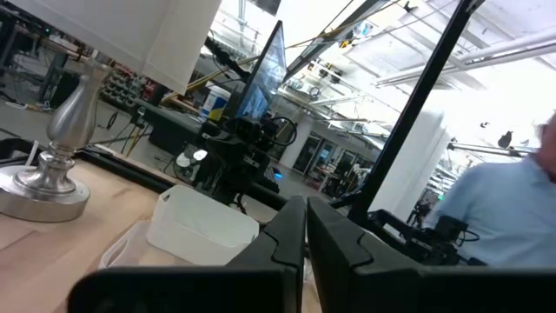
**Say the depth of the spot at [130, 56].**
13.2 inches

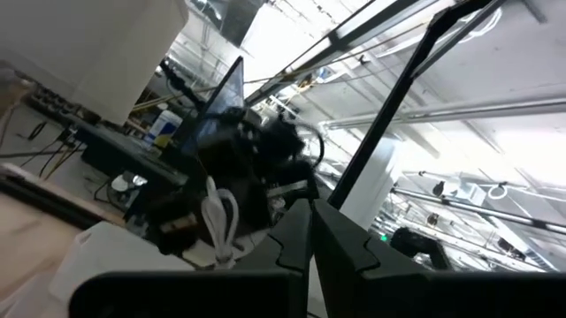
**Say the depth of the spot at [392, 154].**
148.5 inches

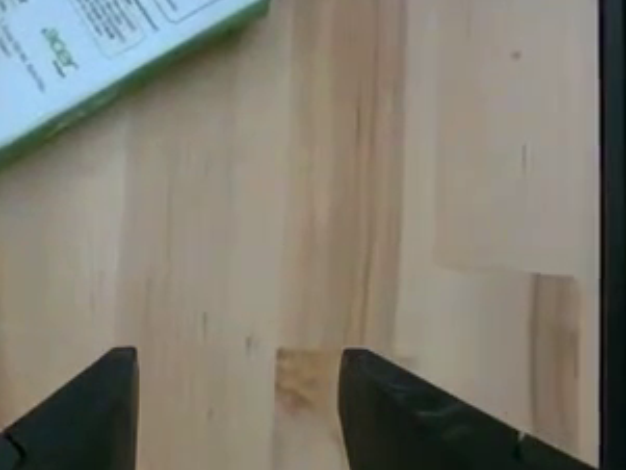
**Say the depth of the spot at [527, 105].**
8.7 inches

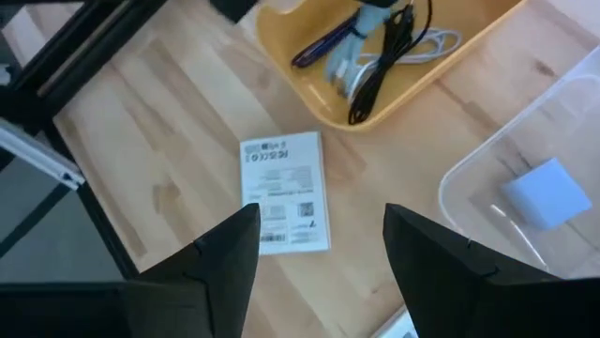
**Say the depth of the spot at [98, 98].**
15.2 inches

